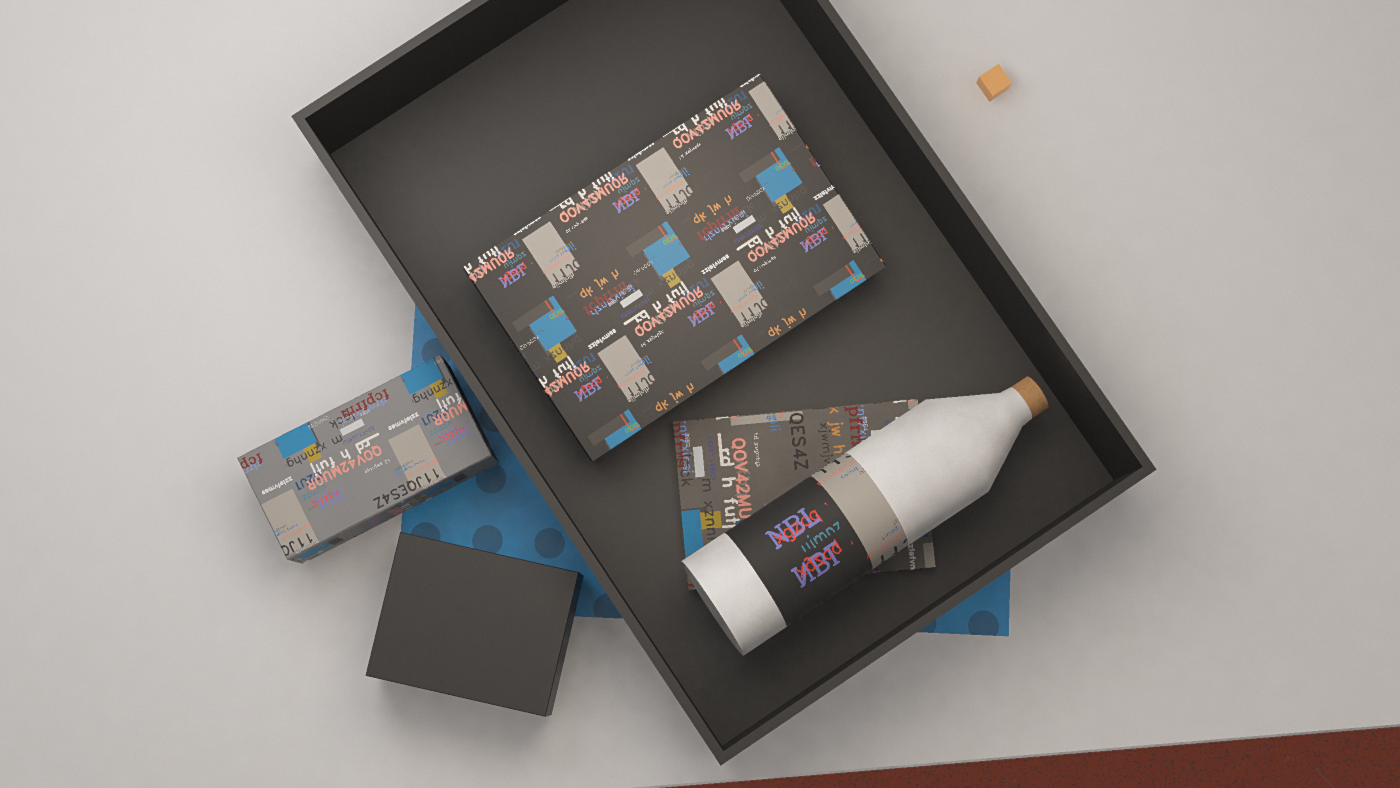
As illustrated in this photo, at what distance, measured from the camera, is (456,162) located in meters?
1.78

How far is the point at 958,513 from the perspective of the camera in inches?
68.76

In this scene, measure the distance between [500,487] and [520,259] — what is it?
0.19 metres

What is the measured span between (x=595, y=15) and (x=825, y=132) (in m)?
0.22

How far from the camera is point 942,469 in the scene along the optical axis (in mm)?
1654

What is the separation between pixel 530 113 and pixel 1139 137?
0.51 m

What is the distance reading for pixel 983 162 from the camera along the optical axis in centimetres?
178.6

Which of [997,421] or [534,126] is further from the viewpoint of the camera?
[534,126]

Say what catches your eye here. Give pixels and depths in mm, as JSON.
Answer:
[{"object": "cube", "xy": [994, 82], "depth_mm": 1775}]

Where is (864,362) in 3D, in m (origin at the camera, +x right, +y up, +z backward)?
(0.135, 0.026, -1.762)

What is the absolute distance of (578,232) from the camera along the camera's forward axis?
1.70m

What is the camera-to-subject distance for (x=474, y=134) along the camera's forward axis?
1.79 m

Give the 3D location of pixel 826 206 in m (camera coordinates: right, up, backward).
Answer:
(0.101, 0.150, -1.714)

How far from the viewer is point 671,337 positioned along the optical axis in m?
1.70

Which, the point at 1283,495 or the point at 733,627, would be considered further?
the point at 1283,495

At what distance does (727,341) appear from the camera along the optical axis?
1706mm

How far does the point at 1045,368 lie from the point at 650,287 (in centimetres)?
32.5
